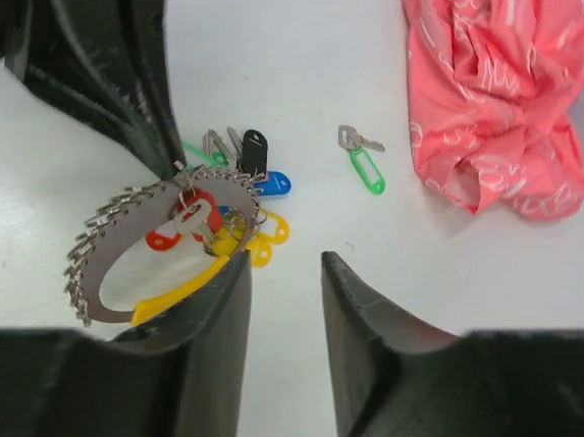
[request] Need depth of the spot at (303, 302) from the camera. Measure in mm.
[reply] I'd say 309 millimetres.
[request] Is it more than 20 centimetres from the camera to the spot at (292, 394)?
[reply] yes
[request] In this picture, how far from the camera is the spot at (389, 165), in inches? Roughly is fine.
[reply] Roughly 15 inches from the viewpoint.
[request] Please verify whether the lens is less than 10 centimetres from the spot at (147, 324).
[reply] yes
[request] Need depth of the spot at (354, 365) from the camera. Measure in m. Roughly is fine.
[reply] It's 0.08 metres away.
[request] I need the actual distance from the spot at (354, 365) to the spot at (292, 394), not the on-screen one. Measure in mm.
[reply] They're about 232 millimetres apart.
